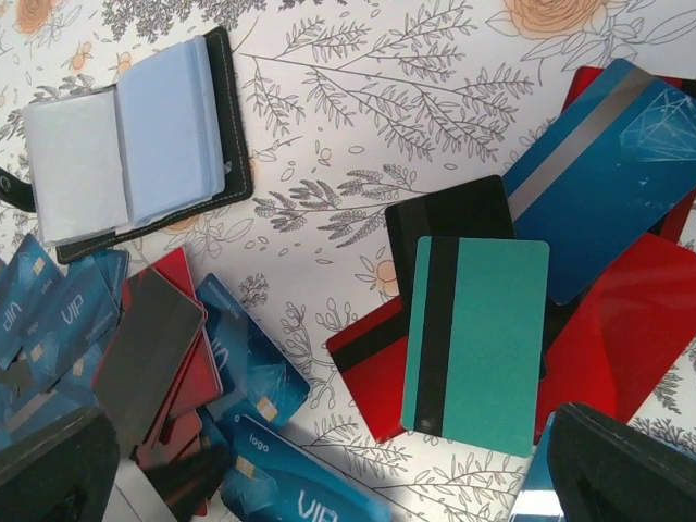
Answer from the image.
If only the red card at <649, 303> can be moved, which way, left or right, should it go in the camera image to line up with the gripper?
Left
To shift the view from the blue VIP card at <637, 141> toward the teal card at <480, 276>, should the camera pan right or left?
Left
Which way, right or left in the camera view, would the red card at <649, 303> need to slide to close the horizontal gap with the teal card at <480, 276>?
Left
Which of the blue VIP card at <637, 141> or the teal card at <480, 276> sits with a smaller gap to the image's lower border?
The teal card
